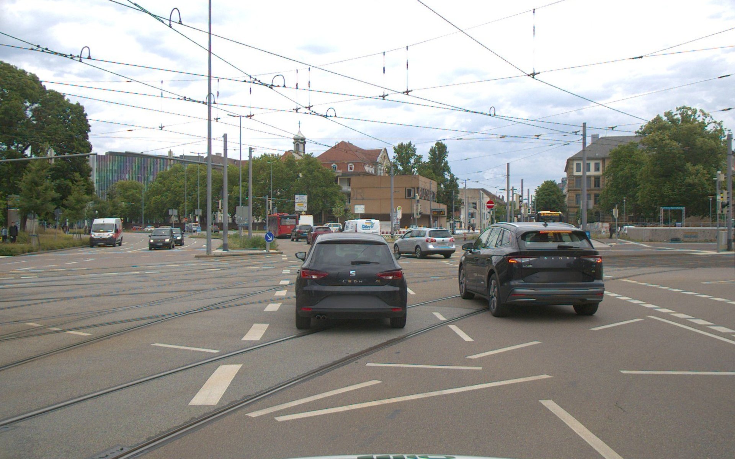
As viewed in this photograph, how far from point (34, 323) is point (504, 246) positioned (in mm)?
7902

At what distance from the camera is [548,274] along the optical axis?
9.83 metres

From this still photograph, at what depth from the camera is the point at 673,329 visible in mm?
9231

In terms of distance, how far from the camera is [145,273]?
20.7 m

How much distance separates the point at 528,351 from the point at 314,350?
265 cm

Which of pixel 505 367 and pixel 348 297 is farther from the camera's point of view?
pixel 348 297

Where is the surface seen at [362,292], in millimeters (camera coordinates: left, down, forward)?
(157, 879, 8570)

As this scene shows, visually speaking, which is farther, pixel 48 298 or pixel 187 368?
pixel 48 298

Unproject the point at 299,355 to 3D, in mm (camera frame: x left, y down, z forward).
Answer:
(897, 1505, 7499)

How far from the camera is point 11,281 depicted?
17731 millimetres

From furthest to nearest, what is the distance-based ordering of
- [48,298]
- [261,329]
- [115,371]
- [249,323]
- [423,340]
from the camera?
[48,298]
[249,323]
[261,329]
[423,340]
[115,371]

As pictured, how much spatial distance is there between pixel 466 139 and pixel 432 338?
24.1 m

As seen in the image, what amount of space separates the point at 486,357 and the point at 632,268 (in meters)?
17.8

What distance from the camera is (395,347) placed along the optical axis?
26.4 ft

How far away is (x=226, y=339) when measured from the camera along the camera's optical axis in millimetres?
8506

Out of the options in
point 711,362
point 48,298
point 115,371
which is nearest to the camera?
point 115,371

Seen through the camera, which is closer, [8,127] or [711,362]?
[711,362]

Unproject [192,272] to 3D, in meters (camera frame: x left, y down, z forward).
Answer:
(6.19, 1.51, 21.10)

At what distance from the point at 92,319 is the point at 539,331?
728 centimetres

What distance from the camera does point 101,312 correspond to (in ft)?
37.3

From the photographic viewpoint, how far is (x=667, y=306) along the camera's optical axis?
461 inches

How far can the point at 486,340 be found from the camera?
8.41 m

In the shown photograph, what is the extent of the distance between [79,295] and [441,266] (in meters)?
13.9
